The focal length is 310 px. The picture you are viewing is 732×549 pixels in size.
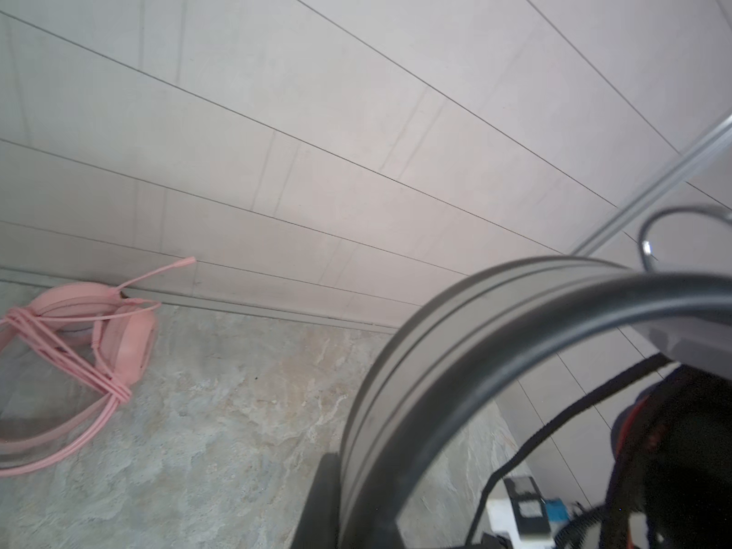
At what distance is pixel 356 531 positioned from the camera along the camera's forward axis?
5.4cm

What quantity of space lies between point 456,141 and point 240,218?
1.208 feet

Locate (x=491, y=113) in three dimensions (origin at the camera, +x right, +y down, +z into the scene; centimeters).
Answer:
(18.6, -22.5, 49.4)

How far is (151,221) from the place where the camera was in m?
0.46

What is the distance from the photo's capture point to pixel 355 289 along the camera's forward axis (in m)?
0.70

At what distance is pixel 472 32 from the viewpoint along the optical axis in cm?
41.2

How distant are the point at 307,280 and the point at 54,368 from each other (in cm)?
40.9

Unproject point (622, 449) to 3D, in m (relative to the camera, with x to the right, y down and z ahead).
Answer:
(0.089, 0.058, 0.112)

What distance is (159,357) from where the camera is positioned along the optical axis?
0.45 m

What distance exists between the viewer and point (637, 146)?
61.4 cm

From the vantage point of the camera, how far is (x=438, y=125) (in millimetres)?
485

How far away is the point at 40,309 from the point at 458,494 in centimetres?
70.5

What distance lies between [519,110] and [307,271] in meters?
0.44

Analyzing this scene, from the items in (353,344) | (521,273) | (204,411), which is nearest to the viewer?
(521,273)

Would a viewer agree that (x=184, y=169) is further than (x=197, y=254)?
No

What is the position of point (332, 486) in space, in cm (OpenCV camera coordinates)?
(-0.8, 4.7, 7.0)

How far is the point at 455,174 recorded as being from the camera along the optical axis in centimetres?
55.5

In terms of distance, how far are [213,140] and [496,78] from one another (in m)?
0.40

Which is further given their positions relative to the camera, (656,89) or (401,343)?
(656,89)

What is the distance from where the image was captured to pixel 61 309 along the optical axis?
347mm

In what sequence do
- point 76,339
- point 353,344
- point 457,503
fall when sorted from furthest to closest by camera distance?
point 353,344
point 457,503
point 76,339

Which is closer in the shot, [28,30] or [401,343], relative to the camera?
[401,343]

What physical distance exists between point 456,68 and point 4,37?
504mm
